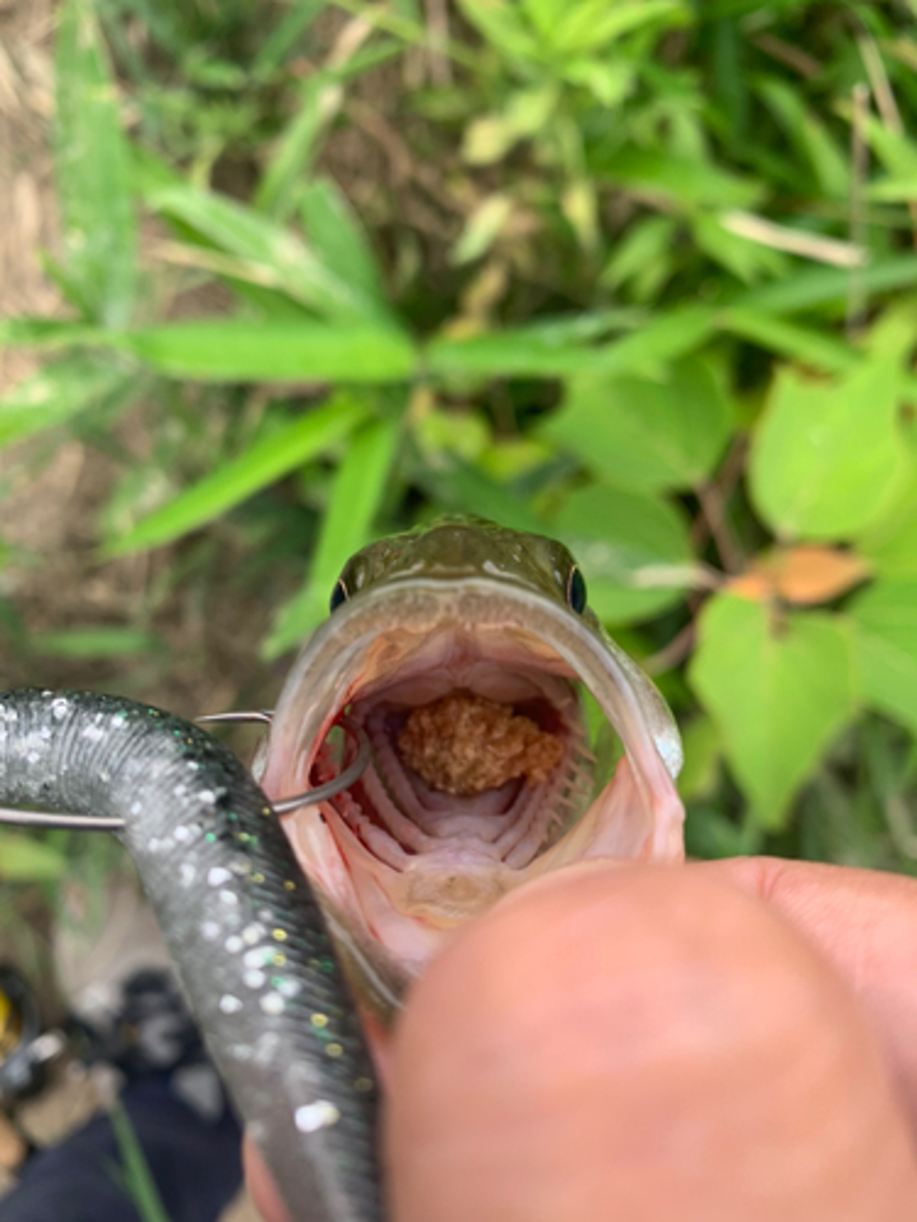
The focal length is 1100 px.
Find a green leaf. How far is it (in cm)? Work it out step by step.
Pixel: (275, 350)
Endpoints: (118, 345), (414, 355)
Size in the image = sqrt((414 - 118)**2 + (355 - 345)**2) = 296 px
Real size ~ 12.0 cm
Depth = focal length * real size / size in the image = 1100 * 12.0 / 296 = 44.6 cm
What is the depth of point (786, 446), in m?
0.435
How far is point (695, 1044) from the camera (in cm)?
19.4
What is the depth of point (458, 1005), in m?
0.197
